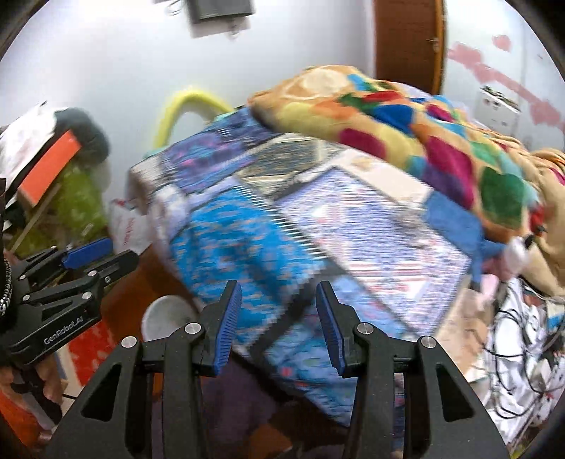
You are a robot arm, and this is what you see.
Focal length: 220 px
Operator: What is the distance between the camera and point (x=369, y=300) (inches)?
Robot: ~9.8 inches
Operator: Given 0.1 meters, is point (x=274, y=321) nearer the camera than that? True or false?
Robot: False
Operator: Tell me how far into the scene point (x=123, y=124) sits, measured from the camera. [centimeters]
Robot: ~82.6 centimeters
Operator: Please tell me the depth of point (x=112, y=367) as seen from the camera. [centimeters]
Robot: ~4.9 centimeters
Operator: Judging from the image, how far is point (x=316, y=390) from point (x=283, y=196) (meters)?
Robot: ~0.329 meters
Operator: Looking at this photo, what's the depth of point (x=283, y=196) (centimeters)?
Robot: ~38.9 centimeters
